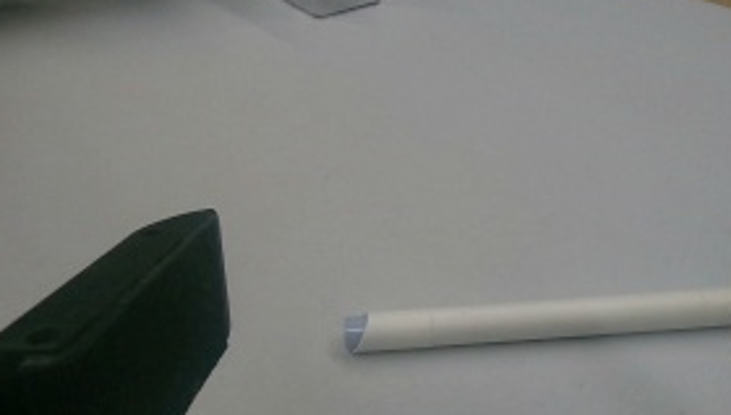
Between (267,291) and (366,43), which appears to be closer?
(267,291)

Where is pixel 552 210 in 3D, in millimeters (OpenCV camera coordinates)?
(80, 1, 237)

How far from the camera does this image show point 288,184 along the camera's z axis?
264 mm

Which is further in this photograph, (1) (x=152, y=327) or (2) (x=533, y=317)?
(2) (x=533, y=317)

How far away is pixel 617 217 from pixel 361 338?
12.4 centimetres

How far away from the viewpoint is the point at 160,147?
29.6 centimetres

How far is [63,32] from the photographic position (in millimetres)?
427

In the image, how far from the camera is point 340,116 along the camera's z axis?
0.31 metres

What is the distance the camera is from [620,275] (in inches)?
8.02

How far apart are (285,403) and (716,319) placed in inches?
5.52

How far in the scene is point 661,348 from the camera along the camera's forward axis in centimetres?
17.7

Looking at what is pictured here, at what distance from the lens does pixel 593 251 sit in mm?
215

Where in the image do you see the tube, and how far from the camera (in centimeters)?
(549, 317), 17.8 centimeters

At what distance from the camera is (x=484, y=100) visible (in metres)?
0.32

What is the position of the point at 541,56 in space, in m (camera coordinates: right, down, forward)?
(0.117, -0.100, 0.363)

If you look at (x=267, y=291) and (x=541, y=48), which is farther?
(x=541, y=48)

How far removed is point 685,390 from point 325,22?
35.6 centimetres

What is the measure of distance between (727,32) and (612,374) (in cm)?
32.1
